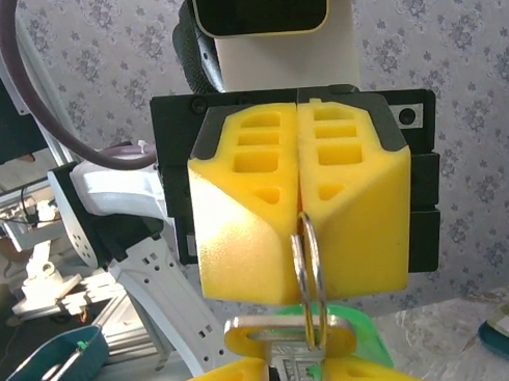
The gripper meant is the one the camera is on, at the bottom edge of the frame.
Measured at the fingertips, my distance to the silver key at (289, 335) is seventeen millimetres.
